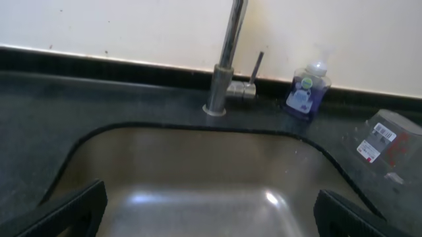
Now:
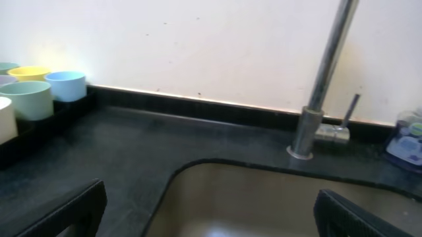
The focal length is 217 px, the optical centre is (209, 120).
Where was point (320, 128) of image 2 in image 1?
[230, 84]
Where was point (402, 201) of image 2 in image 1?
[293, 143]
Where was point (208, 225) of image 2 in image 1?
[127, 191]
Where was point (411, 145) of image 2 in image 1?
[302, 97]
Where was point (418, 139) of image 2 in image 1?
[307, 92]
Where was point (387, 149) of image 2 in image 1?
[286, 102]
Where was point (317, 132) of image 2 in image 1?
[228, 89]
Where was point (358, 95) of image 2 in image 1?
[262, 53]
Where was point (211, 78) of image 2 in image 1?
[119, 34]
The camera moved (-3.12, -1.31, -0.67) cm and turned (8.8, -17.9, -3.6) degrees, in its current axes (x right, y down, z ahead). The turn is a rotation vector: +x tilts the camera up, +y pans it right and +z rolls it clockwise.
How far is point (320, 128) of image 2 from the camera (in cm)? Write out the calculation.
Match in image 1: (230, 84)
Lens distortion: small
Without the rotation = (230, 84) rotated by (-8.8, 17.9, 3.6) degrees = (304, 120)
Parallax in x = 304 - 320 = -16 px
Pixels from centre = 304 - 209 = 95 px
Depth = (focal length * move right - pixels from centre * move ahead) / parallax = (217 * (-3.12) - 95 * (-0.67)) / (-16) = (-677.04 - (-63.65)) / (-16) = -613.39 / (-16) = 38.3 cm
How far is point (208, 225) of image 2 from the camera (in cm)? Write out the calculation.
Match in image 1: (127, 191)
Lens distortion: small
Without the rotation = (127, 191) rotated by (-8.8, 17.9, 3.6) degrees = (191, 221)
Parallax in x = 191 - 208 = -17 px
Pixels from centre = 191 - 209 = -18 px
Depth = (focal length * move right - pixels from centre * move ahead) / parallax = (217 * (-3.12) - (-18) * (-0.67)) / (-17) = (-677.04 - 12.06) / (-17) = -689.1 / (-17) = 40.5 cm
